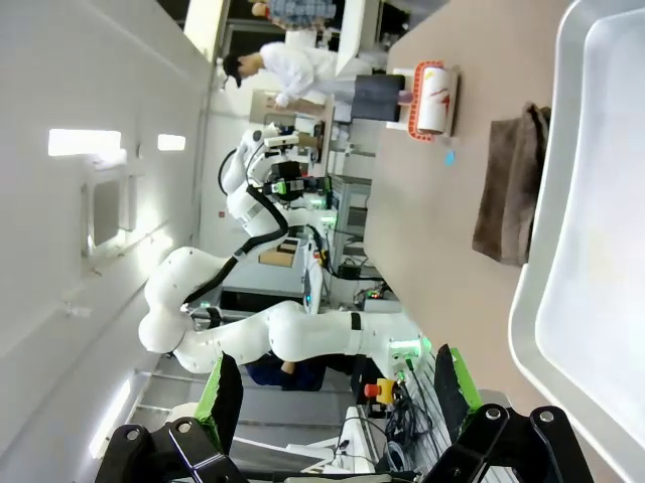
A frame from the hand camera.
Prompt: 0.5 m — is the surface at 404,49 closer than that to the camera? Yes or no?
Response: No.

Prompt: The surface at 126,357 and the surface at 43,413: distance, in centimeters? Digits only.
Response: 141

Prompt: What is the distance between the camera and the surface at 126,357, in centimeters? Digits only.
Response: 316

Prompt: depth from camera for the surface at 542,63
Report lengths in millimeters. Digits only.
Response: 316

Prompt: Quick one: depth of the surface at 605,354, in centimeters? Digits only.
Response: 22

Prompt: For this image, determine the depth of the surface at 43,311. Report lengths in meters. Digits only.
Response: 1.88

